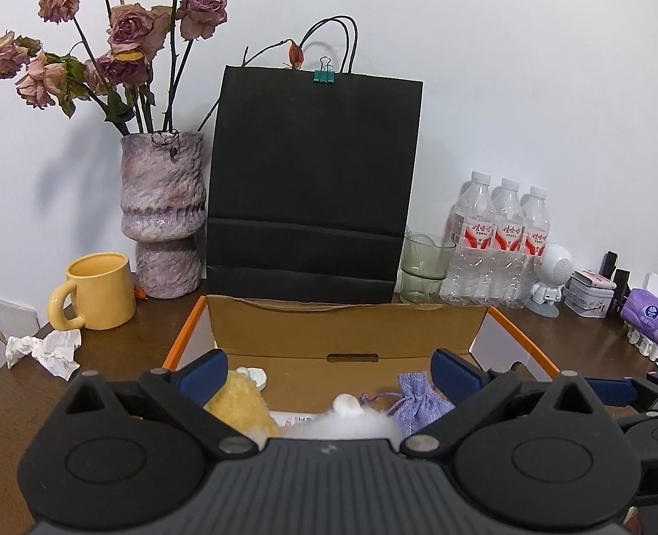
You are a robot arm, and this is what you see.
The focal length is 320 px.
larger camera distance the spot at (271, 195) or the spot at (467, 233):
the spot at (467, 233)
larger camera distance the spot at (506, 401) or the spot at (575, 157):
the spot at (575, 157)
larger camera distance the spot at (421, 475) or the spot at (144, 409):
the spot at (144, 409)
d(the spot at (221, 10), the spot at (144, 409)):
14.9 in
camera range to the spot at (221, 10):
10.0 in
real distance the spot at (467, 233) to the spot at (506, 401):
17.2 in
